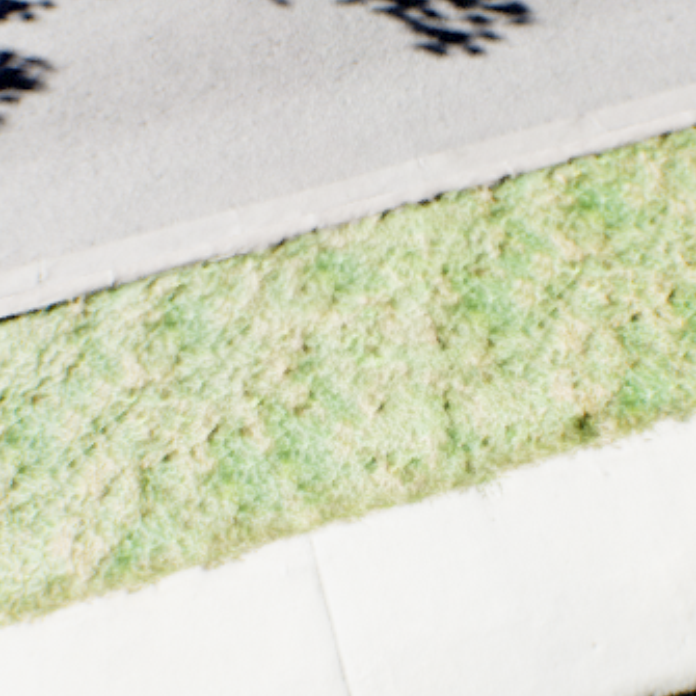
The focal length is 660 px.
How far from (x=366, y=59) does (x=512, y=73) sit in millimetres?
1175

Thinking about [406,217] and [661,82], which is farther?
[661,82]

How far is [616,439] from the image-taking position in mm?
3283

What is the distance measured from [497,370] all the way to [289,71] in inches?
130

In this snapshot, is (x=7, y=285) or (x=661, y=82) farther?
(x=661, y=82)

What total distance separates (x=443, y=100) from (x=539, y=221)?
4.93 ft

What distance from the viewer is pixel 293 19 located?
19.5 ft

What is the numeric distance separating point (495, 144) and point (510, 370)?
198cm

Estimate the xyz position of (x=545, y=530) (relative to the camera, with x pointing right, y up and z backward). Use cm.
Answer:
(94, -88, -307)

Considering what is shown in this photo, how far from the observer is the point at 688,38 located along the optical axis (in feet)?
17.0

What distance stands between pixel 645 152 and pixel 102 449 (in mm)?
3840

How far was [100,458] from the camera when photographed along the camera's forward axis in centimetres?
361

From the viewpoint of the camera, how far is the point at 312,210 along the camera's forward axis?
462cm

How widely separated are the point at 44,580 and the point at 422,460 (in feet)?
6.36

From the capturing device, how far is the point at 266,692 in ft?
9.32

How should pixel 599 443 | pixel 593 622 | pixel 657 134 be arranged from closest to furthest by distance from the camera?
1. pixel 593 622
2. pixel 599 443
3. pixel 657 134

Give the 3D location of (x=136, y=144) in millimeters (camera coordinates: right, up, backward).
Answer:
(-1592, 1527, -5242)

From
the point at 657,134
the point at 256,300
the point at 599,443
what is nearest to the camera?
the point at 599,443

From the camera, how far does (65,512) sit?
11.3 feet

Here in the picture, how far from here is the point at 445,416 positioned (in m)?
3.48

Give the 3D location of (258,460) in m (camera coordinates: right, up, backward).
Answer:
(-0.46, -0.60, -3.48)

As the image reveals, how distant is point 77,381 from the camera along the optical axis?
12.8 feet

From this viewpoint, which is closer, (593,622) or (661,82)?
(593,622)
